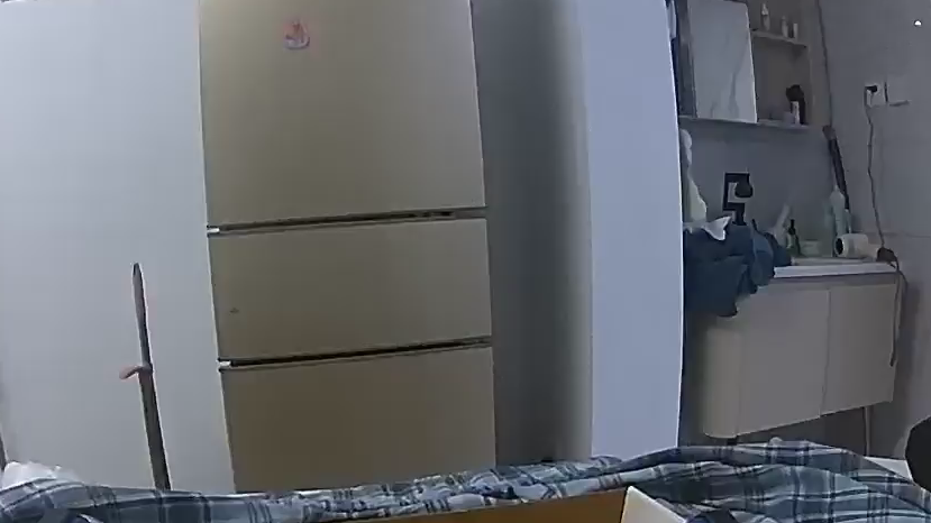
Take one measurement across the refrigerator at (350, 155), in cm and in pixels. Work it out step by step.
Physical size ≈ 51.8 cm
Edge pixels: (204, 164), (480, 148)
Apparent size = sqrt((480 - 204)^2 + (164 - 148)^2) = 276 px
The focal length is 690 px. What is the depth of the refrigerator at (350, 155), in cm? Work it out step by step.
Distance = focal length * physical size / apparent size = 690 * 51.8 / 276 = 129.5 cm
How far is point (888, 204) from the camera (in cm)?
177.7
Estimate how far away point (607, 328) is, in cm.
145.4
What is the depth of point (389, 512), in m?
0.51
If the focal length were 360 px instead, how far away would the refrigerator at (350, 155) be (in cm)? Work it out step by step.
Distance = focal length * physical size / apparent size = 360 * 51.8 / 276 = 67.6 cm
